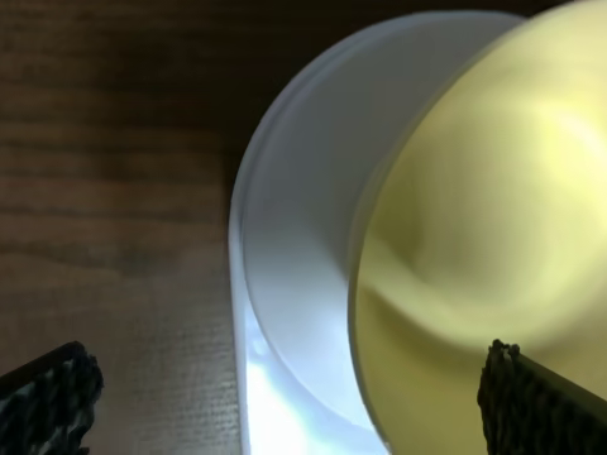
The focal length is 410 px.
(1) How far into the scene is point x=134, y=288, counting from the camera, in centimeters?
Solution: 15.6 centimeters
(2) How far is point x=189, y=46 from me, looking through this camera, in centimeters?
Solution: 14.7 centimeters
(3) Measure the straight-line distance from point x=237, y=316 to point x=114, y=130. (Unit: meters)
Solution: 0.080 meters
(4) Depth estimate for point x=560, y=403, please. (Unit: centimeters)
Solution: 7.4 centimeters
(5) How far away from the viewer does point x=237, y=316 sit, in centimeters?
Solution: 14.1 centimeters
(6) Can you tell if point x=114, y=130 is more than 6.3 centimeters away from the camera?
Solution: Yes
